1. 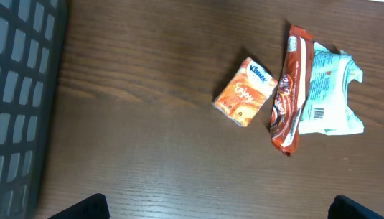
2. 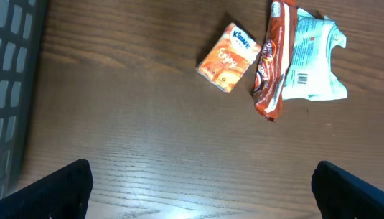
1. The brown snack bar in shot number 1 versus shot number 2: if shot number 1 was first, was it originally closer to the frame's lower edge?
yes
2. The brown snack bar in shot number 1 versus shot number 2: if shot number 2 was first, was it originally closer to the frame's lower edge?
no
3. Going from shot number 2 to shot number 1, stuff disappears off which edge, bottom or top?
bottom
